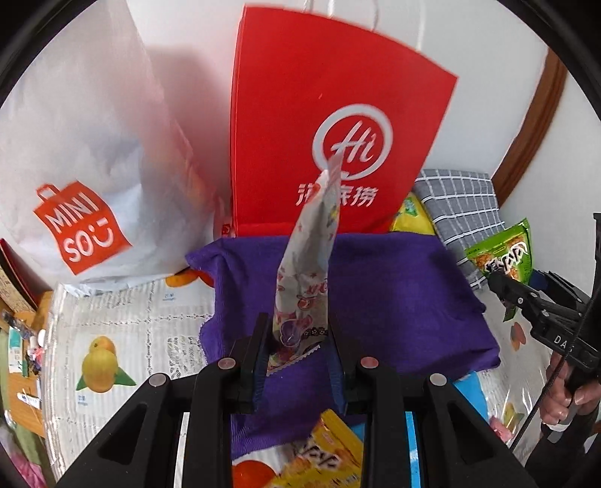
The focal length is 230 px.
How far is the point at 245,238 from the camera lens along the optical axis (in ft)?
0.837

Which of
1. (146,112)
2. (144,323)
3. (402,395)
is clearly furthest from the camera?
(144,323)

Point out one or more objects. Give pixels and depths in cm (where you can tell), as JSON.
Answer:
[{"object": "yellow snack pack", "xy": [331, 454], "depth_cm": 10.9}, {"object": "fruit-print cover", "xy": [120, 338], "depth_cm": 18.5}, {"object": "white printed snack pouch", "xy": [306, 270], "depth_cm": 8.2}, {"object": "white plastic shopping bag", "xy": [83, 158]}]

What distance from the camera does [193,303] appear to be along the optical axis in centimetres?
23.0

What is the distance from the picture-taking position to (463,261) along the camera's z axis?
0.294m

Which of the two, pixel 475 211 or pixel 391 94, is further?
pixel 475 211

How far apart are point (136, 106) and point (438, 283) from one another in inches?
15.55

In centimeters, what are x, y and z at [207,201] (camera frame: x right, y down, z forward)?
(-9.7, -6.5, 23.4)

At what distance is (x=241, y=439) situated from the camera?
128mm

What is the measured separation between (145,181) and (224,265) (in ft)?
0.389

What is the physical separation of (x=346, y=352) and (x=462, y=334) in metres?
0.271

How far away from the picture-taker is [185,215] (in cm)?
20.2

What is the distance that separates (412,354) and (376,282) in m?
0.103

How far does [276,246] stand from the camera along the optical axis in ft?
0.864

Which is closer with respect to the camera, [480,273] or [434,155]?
[480,273]

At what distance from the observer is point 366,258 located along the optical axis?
0.302 metres

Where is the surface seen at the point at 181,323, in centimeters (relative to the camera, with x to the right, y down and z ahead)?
(-11.9, 6.5, 21.2)

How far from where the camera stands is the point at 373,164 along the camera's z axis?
0.218m
